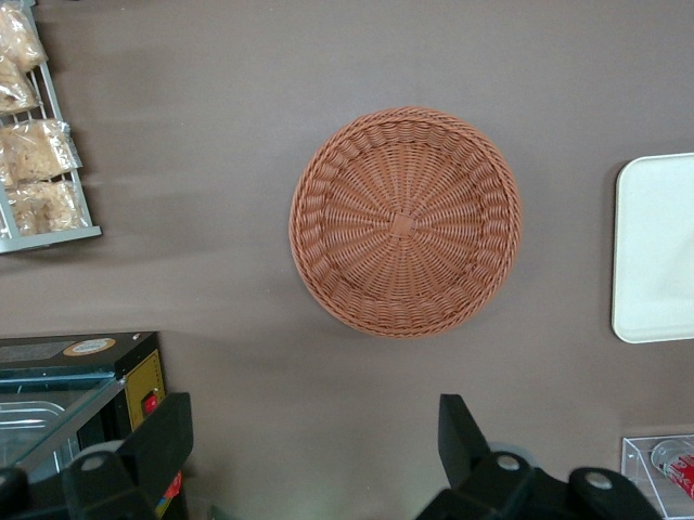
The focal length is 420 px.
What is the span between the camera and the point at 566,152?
1.865 feet

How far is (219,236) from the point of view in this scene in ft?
1.943

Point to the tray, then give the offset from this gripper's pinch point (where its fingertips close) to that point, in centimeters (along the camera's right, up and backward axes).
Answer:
(655, 250), offset (44.4, 7.4, -42.7)

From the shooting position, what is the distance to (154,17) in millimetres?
541

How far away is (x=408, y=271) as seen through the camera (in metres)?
0.586

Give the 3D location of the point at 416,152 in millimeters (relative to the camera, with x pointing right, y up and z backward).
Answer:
(89, 151, -557)

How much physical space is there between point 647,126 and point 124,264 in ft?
2.458

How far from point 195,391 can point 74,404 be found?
0.694ft

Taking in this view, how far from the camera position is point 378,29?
1.777ft

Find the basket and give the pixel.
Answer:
(403,222)

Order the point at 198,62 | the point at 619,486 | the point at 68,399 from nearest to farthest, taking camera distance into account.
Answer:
the point at 619,486 → the point at 68,399 → the point at 198,62

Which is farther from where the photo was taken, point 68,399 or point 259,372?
point 259,372

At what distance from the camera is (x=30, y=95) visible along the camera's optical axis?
53.3 centimetres

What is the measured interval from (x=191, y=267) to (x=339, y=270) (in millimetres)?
214

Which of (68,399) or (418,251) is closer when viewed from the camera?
(68,399)

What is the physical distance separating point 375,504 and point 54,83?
769 millimetres

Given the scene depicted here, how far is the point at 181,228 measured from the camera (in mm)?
590

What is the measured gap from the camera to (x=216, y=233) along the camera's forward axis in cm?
59.2

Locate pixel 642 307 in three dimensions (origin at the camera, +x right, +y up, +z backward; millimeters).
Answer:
(425, -60, -607)
